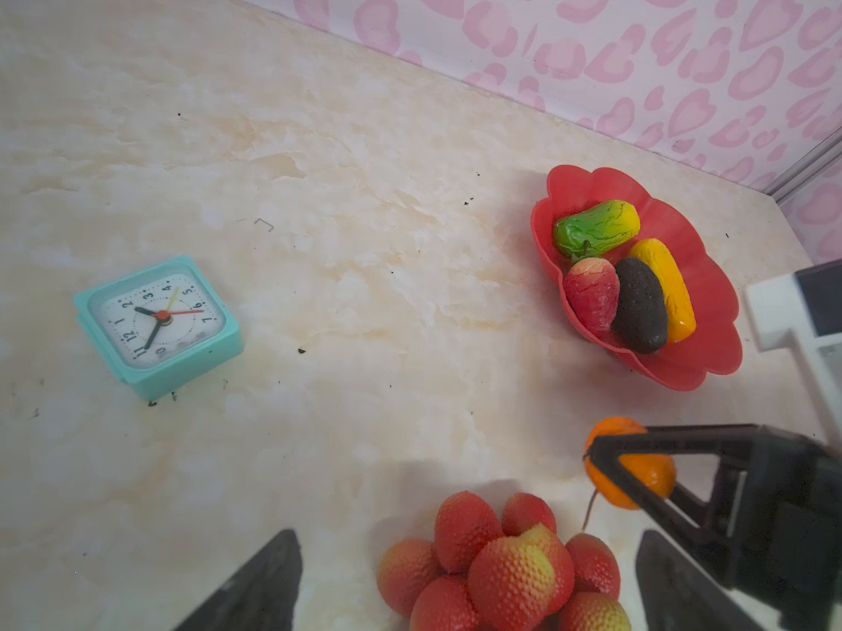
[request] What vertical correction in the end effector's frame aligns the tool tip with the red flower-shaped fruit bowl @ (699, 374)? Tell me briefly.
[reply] It's 9.1 cm down in the gripper's frame.
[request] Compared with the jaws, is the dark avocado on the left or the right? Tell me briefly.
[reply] Right, no doubt.
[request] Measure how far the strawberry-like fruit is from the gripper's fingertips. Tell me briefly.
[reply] I'd put it at 28.9 cm.
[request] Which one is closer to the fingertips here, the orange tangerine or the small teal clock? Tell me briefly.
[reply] The orange tangerine is nearest.
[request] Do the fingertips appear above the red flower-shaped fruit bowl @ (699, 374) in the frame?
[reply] No.
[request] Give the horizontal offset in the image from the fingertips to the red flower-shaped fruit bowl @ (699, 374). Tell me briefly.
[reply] Approximately 21.0 cm to the right.
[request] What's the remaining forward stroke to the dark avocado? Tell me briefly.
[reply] 27.2 cm along the approach axis.
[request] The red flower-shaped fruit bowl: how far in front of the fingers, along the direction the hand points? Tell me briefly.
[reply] Approximately 22.1 cm.
